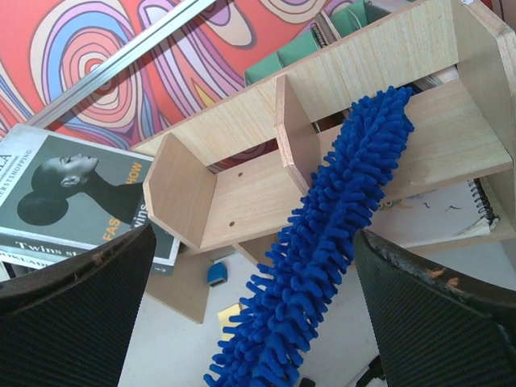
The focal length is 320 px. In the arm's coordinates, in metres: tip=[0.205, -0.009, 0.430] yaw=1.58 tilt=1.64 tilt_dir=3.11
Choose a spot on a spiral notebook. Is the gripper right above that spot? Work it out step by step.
Spiral notebook: at (454, 213)
Going straight down, the gripper lands at: (366, 350)
Error right in the picture ≈ 0.120 m
Error up in the picture ≈ 0.174 m
Picture right, in the arm's axes = (cos(yaw), sin(yaw)) = (cos(1.58), sin(1.58)) = (-0.009, 1.000)
Picture up, in the arm's axes = (-sin(yaw), cos(yaw)) = (-1.000, -0.009)
Move = error right × picture right + error up × picture up = 0.120 × (-0.009, 1.000) + 0.174 × (-1.000, -0.009) = (-0.175, 0.118) m
New position = tip + move = (0.205, -0.009) + (-0.175, 0.118) = (0.030, 0.109) m
Distance to move = √((-0.175)² + 0.118²) = 0.211 m
Lined up (within 0.02 m)? 0.211 ≥ 0.02, so no
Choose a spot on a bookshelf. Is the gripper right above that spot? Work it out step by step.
Bookshelf: at (461, 141)
Going straight down, the gripper lands at: (366, 350)
Error right in the picture ≈ 0.144 m
Error up in the picture ≈ 0.181 m
Picture right, in the arm's axes = (cos(yaw), sin(yaw)) = (cos(1.58), sin(1.58)) = (-0.009, 1.000)
Picture up, in the arm's axes = (-sin(yaw), cos(yaw)) = (-1.000, -0.009)
Move = error right × picture right + error up × picture up = 0.144 × (-0.009, 1.000) + 0.181 × (-1.000, -0.009) = (-0.182, 0.142) m
New position = tip + move = (0.205, -0.009) + (-0.182, 0.142) = (0.023, 0.133) m
Distance to move = √((-0.182)² + 0.142²) = 0.231 m
Lined up (within 0.02 m)? 0.231 ≥ 0.02, so no
